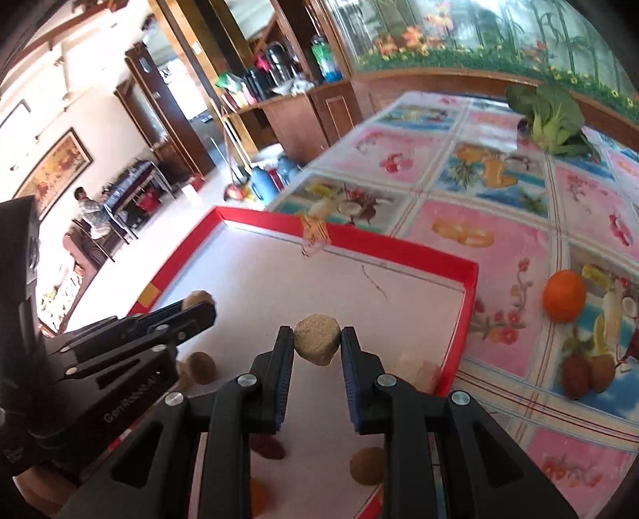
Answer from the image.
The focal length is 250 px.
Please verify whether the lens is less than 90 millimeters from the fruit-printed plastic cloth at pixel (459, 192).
no
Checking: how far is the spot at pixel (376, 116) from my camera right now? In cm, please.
35.8
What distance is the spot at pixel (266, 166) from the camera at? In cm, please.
156.4
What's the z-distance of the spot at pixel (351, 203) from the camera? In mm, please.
236
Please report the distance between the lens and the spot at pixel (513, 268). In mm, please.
134
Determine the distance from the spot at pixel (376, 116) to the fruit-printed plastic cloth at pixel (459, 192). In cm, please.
25.1
